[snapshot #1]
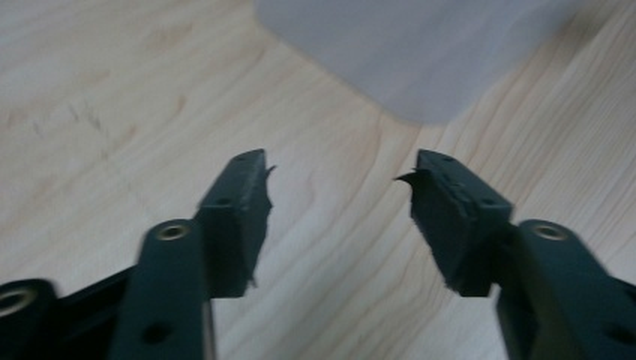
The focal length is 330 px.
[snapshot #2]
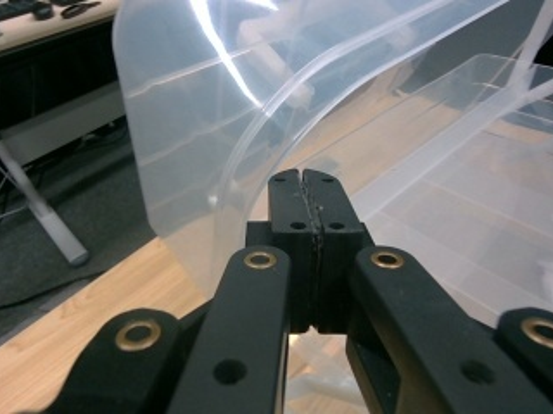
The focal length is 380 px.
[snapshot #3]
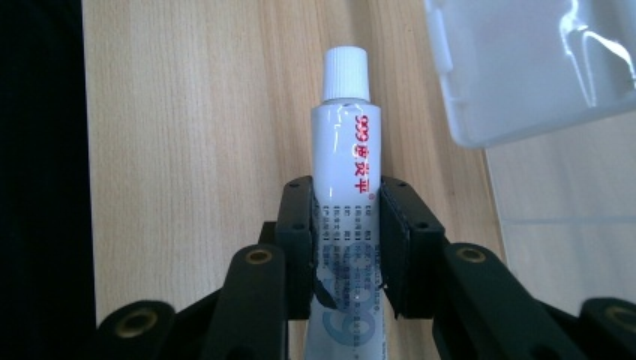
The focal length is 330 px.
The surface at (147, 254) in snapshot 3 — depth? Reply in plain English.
Estimated at 14.0 cm.
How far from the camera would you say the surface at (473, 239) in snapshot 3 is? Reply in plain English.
I'd say 14.5 cm.
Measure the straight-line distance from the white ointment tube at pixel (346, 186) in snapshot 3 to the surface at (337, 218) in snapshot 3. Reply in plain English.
Estimated: 0.9 cm.
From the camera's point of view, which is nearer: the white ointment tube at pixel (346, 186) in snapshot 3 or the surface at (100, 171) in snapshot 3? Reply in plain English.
the white ointment tube at pixel (346, 186) in snapshot 3
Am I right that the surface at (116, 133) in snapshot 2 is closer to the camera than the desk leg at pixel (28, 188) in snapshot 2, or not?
no
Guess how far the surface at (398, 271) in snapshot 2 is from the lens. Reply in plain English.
Roughly 7.4 cm.
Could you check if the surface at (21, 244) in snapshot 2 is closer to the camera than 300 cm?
yes
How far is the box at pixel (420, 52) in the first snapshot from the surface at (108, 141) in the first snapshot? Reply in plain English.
20.0 cm
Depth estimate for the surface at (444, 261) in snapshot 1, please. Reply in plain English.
It's roughly 8.5 cm from the lens.
